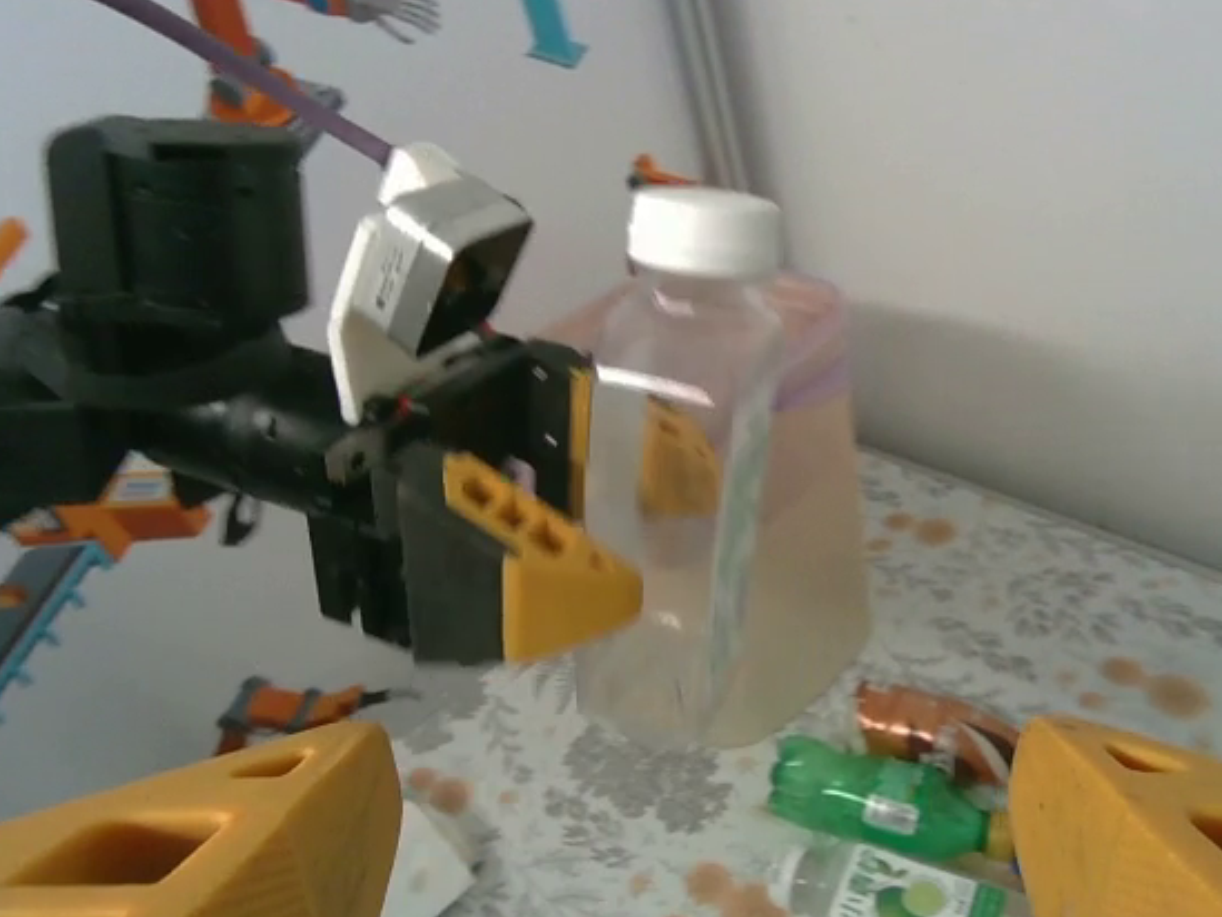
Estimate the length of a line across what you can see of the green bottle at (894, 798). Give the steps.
True size ≈ 5.4 cm
Endpoints: (883, 846), (904, 762)
Size in pixels = √((904 - 883)² + (846 - 762)²) = 87 px
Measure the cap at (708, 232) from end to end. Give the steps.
True size ≈ 3.9 cm
Endpoints: (628, 226), (779, 238)
Size in pixels = √((779 - 628)² + (238 - 226)²) = 151 px
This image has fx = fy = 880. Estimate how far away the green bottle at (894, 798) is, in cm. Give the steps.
Depth = focal length × true size / size in pixels = 880 × 5.4 / 87 = 54.6 cm
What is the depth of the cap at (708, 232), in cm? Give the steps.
Depth = focal length × true size / size in pixels = 880 × 3.9 / 151 = 22.7 cm
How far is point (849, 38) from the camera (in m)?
0.79
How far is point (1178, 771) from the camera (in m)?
0.08
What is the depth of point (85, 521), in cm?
65.5
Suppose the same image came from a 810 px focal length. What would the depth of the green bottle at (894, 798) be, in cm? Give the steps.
Depth = focal length × true size / size in pixels = 810 × 5.4 / 87 = 50.3 cm
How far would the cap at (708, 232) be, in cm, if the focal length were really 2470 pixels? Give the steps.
Depth = focal length × true size / size in pixels = 2470 × 3.9 / 151 = 63.8 cm
